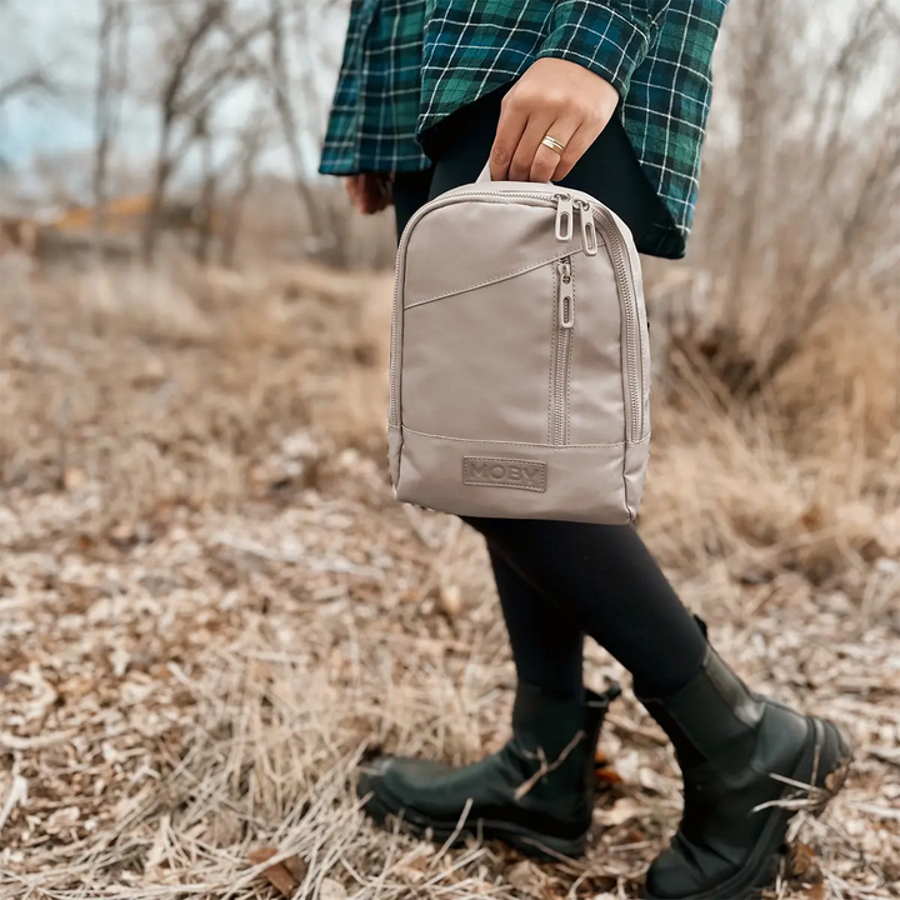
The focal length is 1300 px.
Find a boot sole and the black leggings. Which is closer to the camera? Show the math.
Boot sole: pixel (470, 829), depth ≈ 147.2 cm
Black leggings: pixel (569, 554), depth ≈ 119.6 cm
Comparison: 119.6 < 147.2
Answer: black leggings
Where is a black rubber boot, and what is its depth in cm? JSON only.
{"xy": [505, 781], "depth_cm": 144.9}
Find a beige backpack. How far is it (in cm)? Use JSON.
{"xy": [520, 356], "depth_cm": 110.1}
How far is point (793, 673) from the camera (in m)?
1.872
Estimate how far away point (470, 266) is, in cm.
110.5
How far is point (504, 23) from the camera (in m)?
1.131
